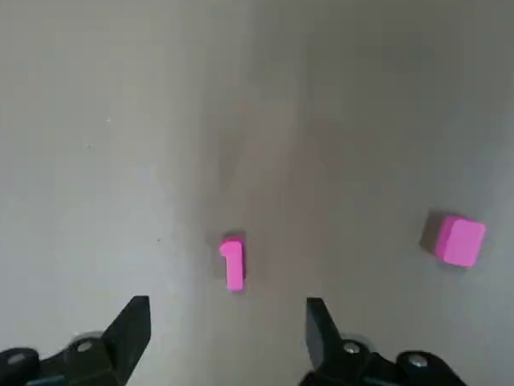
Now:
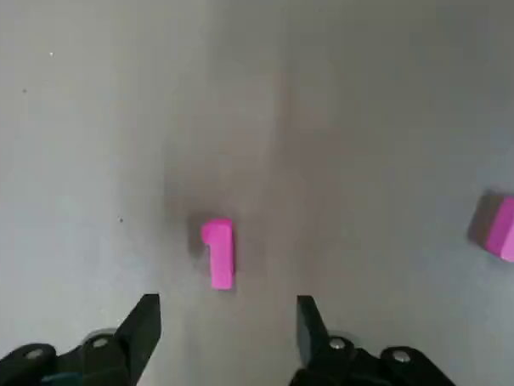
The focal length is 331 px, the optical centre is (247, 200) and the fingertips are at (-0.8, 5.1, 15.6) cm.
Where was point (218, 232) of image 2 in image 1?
[232, 246]
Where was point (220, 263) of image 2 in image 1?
[233, 270]
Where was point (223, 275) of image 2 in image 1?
[235, 280]
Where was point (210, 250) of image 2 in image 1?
[226, 260]
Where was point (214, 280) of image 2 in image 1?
[228, 283]
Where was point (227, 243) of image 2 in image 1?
[239, 254]
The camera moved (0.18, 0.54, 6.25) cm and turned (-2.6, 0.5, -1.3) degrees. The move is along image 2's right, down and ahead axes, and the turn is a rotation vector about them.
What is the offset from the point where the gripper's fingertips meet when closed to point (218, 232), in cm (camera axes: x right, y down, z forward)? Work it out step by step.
Match in image 1: (232, 246)
Lens distortion: small
Corrected for the turn = (232, 246) rotated by (2.6, -0.5, 1.3) degrees = (228, 230)
Parallax in x = 228 - 218 = 10 px
Pixels from centre = 228 - 247 = -19 px
Depth = (focal length * move right - pixels from centre * move ahead) / parallax = (331 * 0.18 - (-19) * 6.25) / 10 = (59.58 - (-118.75)) / 10 = 178.33 / 10 = 17.8 cm
Right of the camera = (x - centre x) * depth / focal length = (218 - 247) * 17.8 / 331 = -1.6 cm
Down from the camera = (y - centre y) * depth / focal length = (232 - 200) * 17.8 / 331 = 1.7 cm
From the fingertips = (right, down, depth) - fingertips = (-1.6, 1.7, 17.8) - (-0.8, 5.1, 15.6) = (-0.8, -3.4, 2.2) cm
Between the fingers? no
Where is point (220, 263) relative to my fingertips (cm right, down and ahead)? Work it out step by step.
Match in image 1: (233, 270)
Lens distortion: small
Corrected for the turn = (233, 270) rotated by (2.6, -0.5, 1.3) degrees = (229, 254)
Parallax in x = 229 - 220 = 9 px, too small to triangulate
Estimated depth ~ 18.0 cm
Right of the camera = (x - centre x) * depth / focal length = (220 - 247) * 18.0 / 331 = -1.5 cm
Down from the camera = (y - centre y) * depth / focal length = (263 - 200) * 18.0 / 331 = 3.4 cm
From the fingertips = (right, down, depth) - fingertips = (-1.5, 3.4, 18.0) - (-0.8, 5.1, 15.6) = (-0.7, -1.7, 2.4) cm
Between the fingers? no
